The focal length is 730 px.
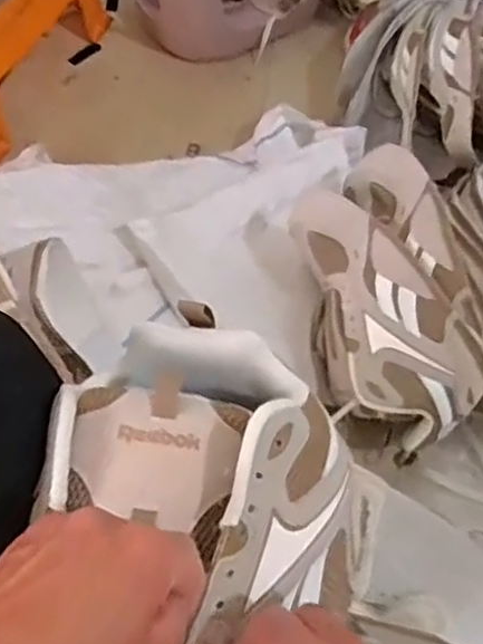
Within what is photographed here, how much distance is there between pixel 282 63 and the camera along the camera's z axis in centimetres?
107.0

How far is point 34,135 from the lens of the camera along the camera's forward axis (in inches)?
37.65

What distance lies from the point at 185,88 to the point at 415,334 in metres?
0.58

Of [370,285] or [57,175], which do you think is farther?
[57,175]

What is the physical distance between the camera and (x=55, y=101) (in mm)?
991

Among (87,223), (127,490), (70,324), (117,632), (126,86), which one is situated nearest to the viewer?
(117,632)

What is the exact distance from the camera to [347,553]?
364 millimetres

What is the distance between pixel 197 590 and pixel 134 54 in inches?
36.40

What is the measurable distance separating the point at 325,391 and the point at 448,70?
1.298ft

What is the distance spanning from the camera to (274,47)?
1.08 m

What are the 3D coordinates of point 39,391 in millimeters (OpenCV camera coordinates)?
(-97, 33, 348)

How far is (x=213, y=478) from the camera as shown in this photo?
33.1 cm

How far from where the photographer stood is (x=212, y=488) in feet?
1.08

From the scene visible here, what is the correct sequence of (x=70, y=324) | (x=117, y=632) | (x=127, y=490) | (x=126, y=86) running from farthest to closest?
(x=126, y=86), (x=70, y=324), (x=127, y=490), (x=117, y=632)

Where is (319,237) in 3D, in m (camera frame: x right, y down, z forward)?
(0.076, -0.084, 0.719)

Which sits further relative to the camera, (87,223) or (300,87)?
(300,87)

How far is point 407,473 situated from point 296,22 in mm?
678

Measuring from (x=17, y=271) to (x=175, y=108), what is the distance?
52.1cm

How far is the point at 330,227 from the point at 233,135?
14.34 inches

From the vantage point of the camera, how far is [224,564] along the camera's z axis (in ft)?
1.00

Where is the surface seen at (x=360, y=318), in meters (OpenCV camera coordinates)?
(0.109, -0.004, 0.678)

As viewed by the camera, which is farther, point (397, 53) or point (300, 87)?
point (300, 87)

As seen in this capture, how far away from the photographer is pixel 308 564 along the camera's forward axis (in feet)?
1.11
